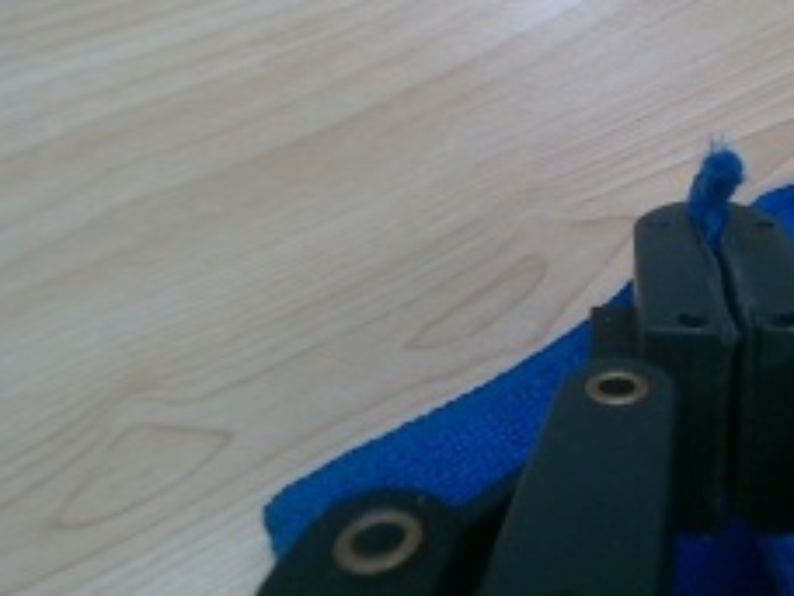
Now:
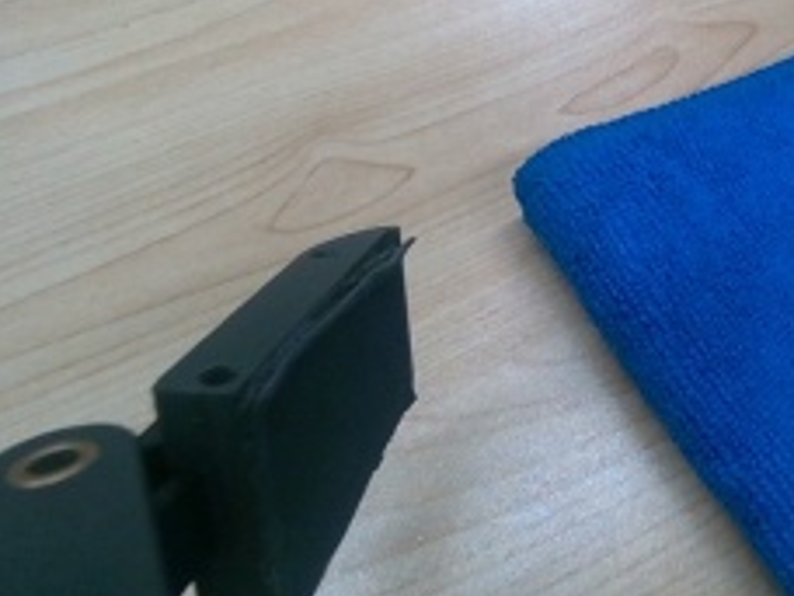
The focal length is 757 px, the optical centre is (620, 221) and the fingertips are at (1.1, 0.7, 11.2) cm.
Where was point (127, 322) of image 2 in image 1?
out of view
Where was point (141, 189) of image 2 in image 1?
out of view
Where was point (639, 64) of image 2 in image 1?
[502, 279]
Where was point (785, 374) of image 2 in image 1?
out of view
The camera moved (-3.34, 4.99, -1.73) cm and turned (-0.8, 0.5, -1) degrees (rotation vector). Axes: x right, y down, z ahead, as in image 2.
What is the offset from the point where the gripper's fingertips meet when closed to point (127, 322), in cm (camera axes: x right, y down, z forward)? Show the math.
Same point in image 1: out of view, so can't triangulate
Estimated depth ≈ 13.9 cm
Right of the camera ≈ -9.2 cm
Down from the camera ≈ 1.9 cm
Offset = (right, down, depth) − fingertips = (-9.2, 1.9, 13.9) − (1.1, 0.7, 11.2) = (-10.3, 1.2, 2.7) cm
Would closing now pinch that exact spot? no
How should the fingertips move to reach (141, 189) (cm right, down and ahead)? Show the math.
Same point in image 1: out of view, so can't triangulate
Estimated depth ≈ 15.4 cm
Right of the camera ≈ -9.9 cm
Down from the camera ≈ -0.6 cm
Offset = (right, down, depth) − fingertips = (-9.9, -0.6, 15.4) − (1.1, 0.7, 11.2) = (-11.0, -1.3, 4.2) cm
Would closing now pinch that exact spot? no
